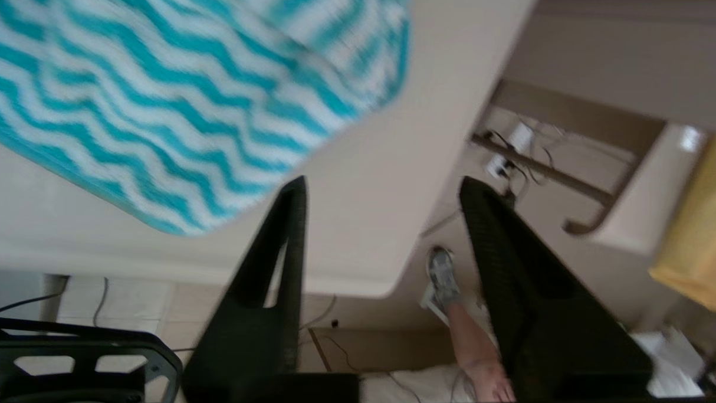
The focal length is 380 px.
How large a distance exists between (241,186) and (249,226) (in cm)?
5.9

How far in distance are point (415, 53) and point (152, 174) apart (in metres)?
0.173

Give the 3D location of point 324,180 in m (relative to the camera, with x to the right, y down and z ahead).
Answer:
(-0.023, -0.015, 0.264)

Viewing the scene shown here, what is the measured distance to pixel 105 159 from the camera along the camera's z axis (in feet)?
0.654

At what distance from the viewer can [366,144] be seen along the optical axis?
0.264m

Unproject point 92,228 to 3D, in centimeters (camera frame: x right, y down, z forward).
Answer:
(-15.4, 1.6, 22.2)

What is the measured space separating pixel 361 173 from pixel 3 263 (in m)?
0.212

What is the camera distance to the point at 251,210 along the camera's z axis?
0.255m

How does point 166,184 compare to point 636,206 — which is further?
point 636,206

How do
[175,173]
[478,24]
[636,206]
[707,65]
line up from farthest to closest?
[636,206] → [707,65] → [478,24] → [175,173]

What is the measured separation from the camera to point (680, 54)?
1.386 feet

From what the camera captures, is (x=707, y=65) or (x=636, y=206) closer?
(x=707, y=65)

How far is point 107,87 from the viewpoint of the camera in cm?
17.4

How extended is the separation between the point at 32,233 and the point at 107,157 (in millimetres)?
65

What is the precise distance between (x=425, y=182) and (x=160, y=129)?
0.612 feet

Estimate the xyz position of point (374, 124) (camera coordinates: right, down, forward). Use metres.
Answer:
(0.011, -0.052, 0.259)

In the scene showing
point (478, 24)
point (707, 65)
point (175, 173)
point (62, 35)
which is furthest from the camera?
point (707, 65)

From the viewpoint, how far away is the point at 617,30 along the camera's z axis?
0.479m

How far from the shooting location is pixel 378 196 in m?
0.288

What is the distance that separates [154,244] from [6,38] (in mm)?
125

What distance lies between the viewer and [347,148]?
260 mm

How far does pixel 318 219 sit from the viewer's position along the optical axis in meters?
0.279

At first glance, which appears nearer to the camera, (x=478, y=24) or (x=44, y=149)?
(x=44, y=149)
